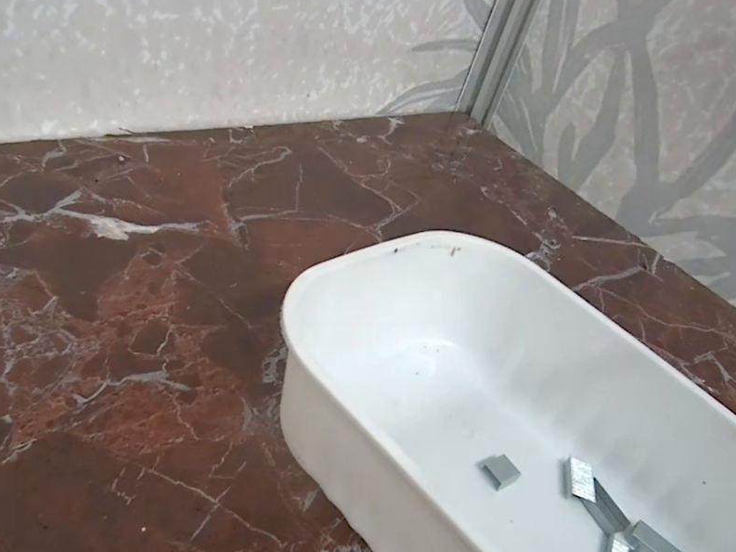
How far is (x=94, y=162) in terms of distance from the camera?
0.418 m

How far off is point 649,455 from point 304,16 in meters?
0.432

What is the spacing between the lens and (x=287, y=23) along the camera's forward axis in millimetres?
559

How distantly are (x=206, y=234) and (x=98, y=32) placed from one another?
0.565 ft

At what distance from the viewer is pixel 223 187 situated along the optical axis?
443mm

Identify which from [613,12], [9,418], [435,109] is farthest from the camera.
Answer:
[435,109]

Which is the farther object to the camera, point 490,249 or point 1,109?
point 1,109

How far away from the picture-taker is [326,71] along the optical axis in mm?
612

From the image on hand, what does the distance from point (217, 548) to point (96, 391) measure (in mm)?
92

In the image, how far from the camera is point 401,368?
344 millimetres

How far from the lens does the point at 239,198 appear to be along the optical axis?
1.437 feet

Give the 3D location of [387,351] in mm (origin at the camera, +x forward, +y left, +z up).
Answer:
(343, -9, -40)

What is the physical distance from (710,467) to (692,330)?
21.7 centimetres

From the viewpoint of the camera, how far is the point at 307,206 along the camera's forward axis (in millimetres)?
457

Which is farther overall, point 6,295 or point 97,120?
point 97,120

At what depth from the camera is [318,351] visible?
0.302m

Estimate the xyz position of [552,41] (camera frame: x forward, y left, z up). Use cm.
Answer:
(71.0, -18.8, 22.3)
